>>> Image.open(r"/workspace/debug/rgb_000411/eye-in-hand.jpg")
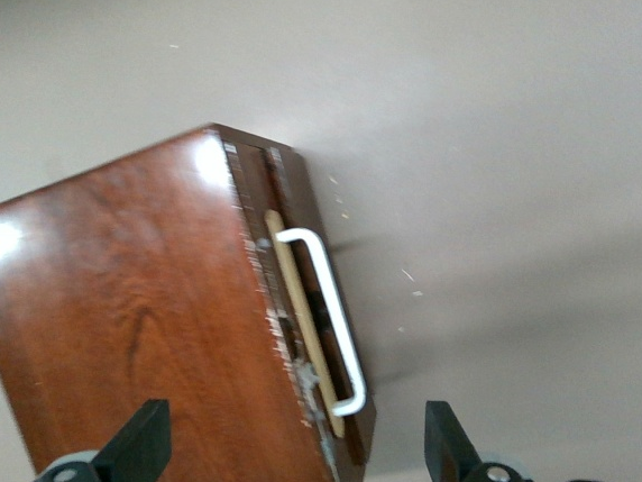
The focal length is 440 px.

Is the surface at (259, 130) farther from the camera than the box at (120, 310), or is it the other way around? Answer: The surface at (259, 130)
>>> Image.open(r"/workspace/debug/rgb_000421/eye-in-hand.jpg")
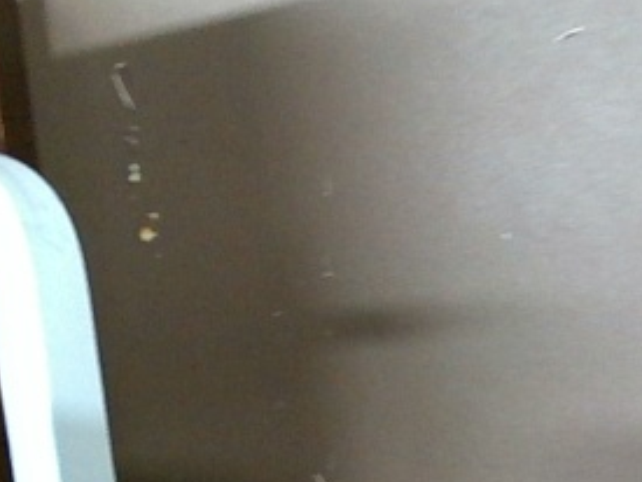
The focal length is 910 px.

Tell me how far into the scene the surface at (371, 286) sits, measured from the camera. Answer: About 26.4 cm
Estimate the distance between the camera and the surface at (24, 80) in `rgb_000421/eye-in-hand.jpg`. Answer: About 30.7 cm
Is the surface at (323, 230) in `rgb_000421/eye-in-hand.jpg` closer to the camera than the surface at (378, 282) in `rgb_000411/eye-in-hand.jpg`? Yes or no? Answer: Yes
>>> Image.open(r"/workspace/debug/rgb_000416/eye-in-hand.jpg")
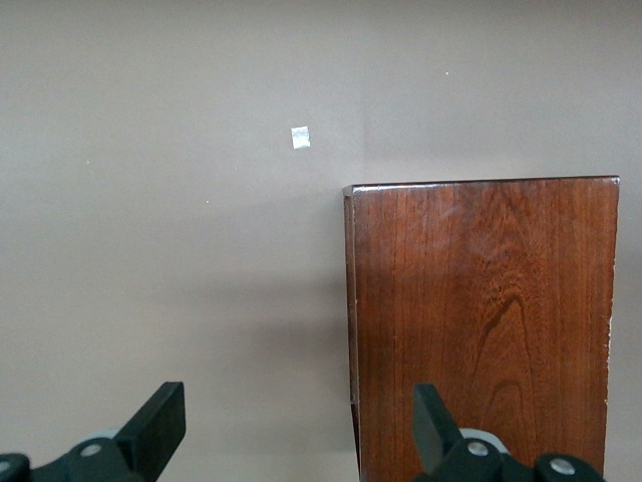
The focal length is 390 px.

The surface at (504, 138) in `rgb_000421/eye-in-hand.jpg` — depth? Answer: About 24.8 cm
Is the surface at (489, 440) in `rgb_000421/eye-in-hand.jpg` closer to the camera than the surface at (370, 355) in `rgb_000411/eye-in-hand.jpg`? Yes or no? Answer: Yes
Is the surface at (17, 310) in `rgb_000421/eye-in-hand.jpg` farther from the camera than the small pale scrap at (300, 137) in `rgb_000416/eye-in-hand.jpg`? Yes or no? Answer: No
